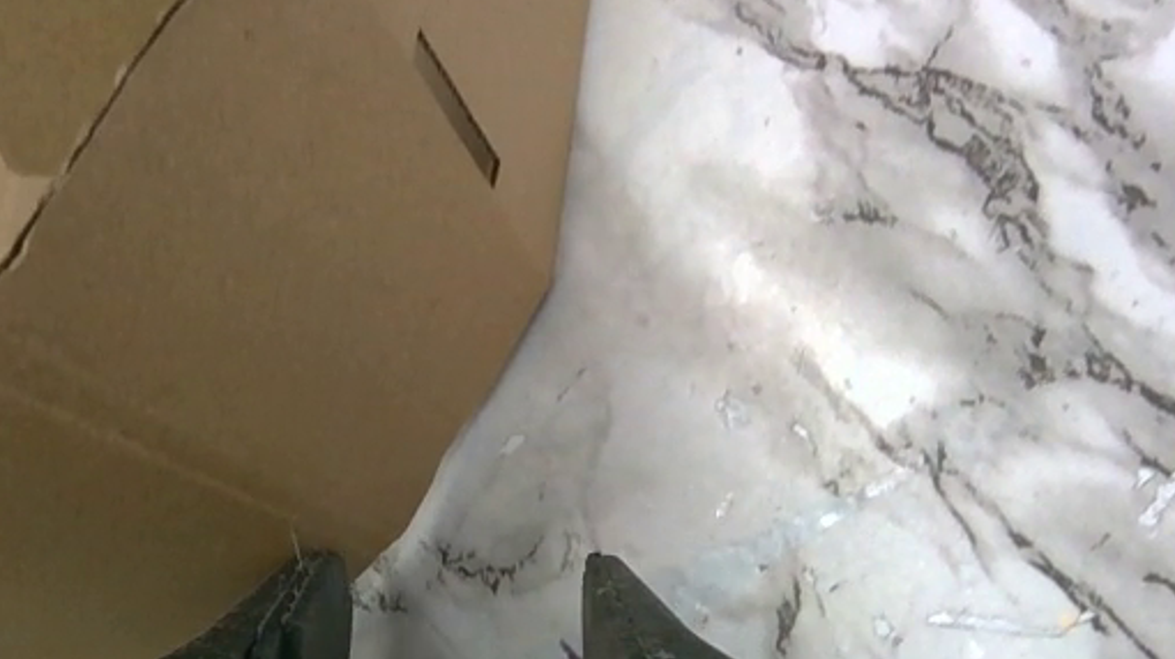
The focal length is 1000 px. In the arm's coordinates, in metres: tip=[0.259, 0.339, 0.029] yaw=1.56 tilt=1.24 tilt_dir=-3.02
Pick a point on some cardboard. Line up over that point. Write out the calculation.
Cardboard: at (208, 233)
Going straight down, the gripper lands at: (500, 594)
Offset right in the image ≈ -0.004 m
Offset up in the image ≈ 0.026 m
Image right, in the arm's axes = (cos(yaw), sin(yaw)) = (cos(1.56), sin(1.56)) = (0.011, 1.000)
Image up, in the arm's axes = (-sin(yaw), cos(yaw)) = (-1.000, 0.011)
Move = offset right * image right + offset up * image up = -0.004 * (0.011, 1.000) + 0.026 * (-1.000, 0.011) = (-0.026, -0.004) m
New position = tip + move = (0.259, 0.339) + (-0.026, -0.004) = (0.233, 0.335) m
Distance to move = sqrt((-0.026)^2 + (-0.004)^2) = 0.026 m
Already lined up (within 0.02 m)? 0.026 >= 0.02, so no
